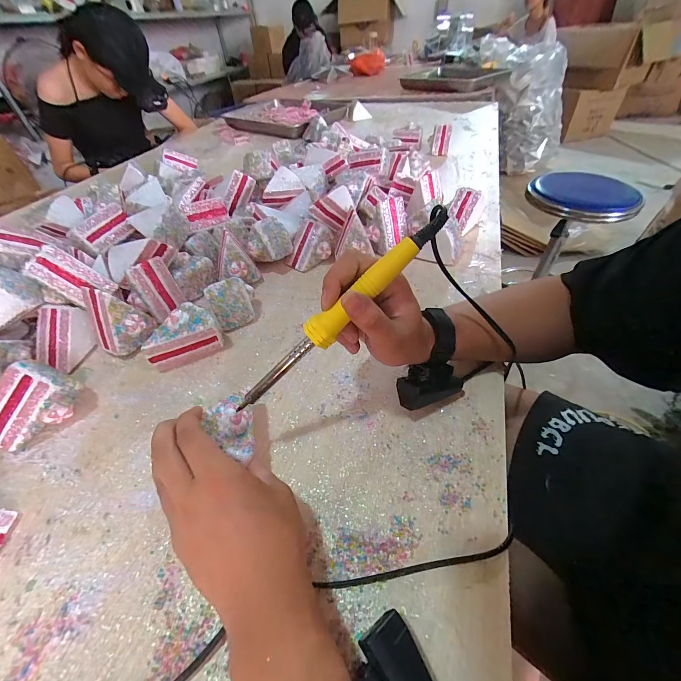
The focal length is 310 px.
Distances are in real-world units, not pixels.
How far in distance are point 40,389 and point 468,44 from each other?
9.602 feet

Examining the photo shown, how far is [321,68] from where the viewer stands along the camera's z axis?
217.6 cm

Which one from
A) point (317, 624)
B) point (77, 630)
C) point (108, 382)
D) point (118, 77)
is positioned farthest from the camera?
point (118, 77)

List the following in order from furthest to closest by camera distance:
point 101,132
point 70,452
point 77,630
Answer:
point 101,132 → point 70,452 → point 77,630

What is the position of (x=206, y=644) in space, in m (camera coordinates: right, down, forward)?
(-0.097, 0.222, 0.227)

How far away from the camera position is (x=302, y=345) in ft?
0.861

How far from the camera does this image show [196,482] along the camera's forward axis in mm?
215

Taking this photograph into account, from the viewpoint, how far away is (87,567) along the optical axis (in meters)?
0.264

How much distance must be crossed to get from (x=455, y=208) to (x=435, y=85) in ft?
3.794

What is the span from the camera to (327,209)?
0.520 meters

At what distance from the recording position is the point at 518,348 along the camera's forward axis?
393 millimetres

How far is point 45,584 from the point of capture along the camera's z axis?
25.7 cm

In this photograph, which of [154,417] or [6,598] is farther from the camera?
[154,417]

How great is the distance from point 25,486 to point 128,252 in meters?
0.307

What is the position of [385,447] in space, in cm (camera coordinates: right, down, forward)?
(4.7, 11.2, 32.4)

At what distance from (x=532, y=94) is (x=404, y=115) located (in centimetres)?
149.9

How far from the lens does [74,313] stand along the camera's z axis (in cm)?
42.0

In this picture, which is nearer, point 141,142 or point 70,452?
point 70,452

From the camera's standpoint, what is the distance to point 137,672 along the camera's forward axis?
0.219 m

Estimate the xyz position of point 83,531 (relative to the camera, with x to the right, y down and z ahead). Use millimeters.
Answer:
(-235, 174, 284)

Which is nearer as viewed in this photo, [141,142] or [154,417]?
[154,417]

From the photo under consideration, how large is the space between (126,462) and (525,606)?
0.540 metres

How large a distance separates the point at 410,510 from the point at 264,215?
1.685ft
